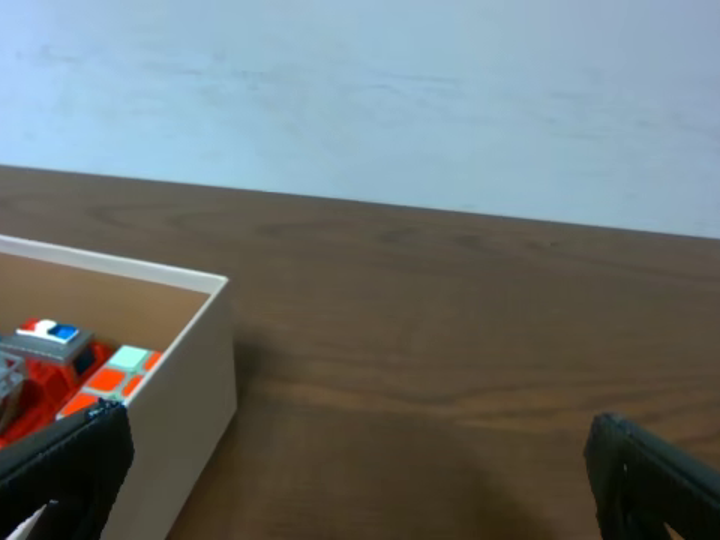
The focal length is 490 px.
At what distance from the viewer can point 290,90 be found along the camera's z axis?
1.786 ft

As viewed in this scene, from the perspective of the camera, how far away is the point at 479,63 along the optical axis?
20.12 inches

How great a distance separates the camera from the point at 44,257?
0.896ft

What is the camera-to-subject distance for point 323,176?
0.593 meters

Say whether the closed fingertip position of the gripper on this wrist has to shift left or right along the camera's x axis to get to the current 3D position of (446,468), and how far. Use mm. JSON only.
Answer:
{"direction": "right", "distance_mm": 52}

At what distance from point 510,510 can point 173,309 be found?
21.9 centimetres

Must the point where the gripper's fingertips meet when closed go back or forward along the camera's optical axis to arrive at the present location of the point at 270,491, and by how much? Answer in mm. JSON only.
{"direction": "forward", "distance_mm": 172}

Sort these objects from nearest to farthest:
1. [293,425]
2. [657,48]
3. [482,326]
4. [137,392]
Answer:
[137,392] < [293,425] < [482,326] < [657,48]

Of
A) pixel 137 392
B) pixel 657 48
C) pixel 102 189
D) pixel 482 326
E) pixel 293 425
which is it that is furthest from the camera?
pixel 102 189

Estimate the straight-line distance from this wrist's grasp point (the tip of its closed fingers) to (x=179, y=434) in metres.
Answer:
0.164

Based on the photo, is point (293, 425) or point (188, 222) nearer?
point (293, 425)

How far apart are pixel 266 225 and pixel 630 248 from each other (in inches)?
16.37

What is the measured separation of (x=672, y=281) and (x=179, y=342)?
0.497 metres

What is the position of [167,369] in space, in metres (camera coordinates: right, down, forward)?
(-0.081, 0.042, 0.204)

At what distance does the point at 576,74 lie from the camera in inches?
20.00

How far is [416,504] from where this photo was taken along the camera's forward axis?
26.7 cm

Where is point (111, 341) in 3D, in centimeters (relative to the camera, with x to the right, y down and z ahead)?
(-15.3, 4.4, 29.6)

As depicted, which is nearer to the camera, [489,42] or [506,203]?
[489,42]

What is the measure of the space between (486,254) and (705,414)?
238 mm

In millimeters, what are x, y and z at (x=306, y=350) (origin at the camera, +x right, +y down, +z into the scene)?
(-40, 60, 367)

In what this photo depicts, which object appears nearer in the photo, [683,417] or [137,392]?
[137,392]

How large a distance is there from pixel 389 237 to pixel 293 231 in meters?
0.104

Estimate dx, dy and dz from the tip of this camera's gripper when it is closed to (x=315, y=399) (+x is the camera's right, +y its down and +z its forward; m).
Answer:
(-0.028, 0.053, 0.232)

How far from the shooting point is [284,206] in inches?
22.84

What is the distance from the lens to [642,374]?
37.5cm

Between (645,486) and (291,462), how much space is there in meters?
0.237

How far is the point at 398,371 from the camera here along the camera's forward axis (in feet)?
1.168
